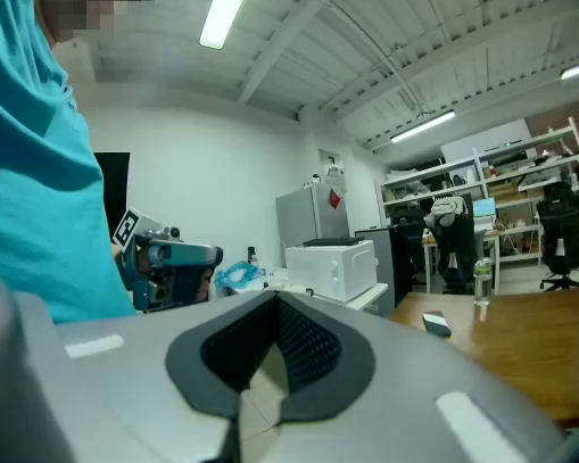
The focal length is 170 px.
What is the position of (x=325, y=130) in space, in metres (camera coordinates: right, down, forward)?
(0.533, -1.424, 2.157)

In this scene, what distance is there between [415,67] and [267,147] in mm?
2137

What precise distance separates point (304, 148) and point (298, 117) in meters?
0.520

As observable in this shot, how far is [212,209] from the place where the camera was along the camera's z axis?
57.54 inches

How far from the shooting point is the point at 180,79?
1238 mm

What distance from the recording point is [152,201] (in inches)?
46.25

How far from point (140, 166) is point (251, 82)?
1.375 metres

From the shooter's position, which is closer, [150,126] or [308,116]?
[150,126]

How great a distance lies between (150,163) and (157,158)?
7.2cm

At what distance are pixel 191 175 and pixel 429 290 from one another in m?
3.082

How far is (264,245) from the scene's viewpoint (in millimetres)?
1747

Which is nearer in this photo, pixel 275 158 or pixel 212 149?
pixel 212 149

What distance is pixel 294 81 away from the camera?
5.202 ft

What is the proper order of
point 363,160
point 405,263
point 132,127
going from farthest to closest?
1. point 363,160
2. point 405,263
3. point 132,127

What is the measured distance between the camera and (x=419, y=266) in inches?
79.72

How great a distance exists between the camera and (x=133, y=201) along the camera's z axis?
1.085m

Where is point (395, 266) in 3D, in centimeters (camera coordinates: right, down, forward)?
(93.3, 33.2, 140.8)

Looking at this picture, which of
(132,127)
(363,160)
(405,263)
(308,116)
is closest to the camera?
(132,127)

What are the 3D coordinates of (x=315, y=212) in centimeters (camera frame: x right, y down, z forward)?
(22.4, -16.3, 145.3)

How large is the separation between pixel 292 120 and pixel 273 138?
0.512 meters

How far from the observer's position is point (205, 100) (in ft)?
4.577

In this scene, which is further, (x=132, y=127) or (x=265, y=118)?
(x=265, y=118)

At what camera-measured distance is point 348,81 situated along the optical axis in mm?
1598
